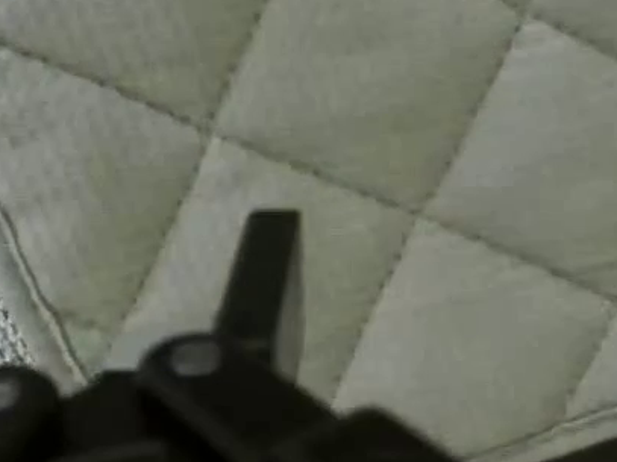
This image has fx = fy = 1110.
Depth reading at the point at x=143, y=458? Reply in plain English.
That's 11.5 centimetres.
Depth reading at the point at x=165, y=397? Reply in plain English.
That's 11.2 centimetres.
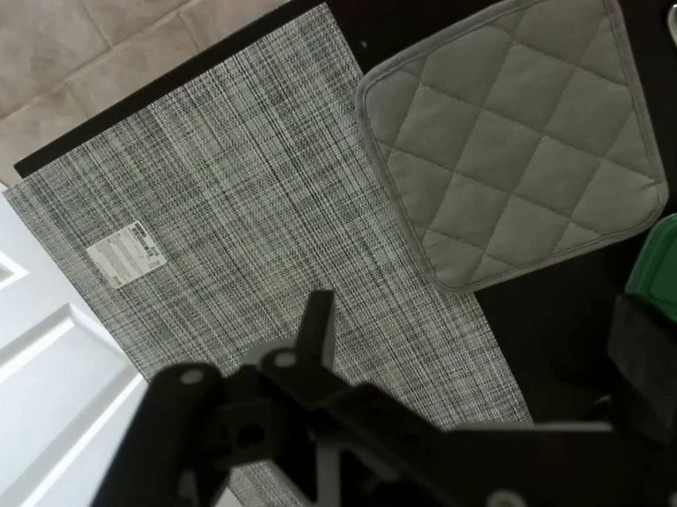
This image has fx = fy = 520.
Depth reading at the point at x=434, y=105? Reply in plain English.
That's 40.2 centimetres.
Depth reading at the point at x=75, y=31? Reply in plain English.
That's 132.9 centimetres.
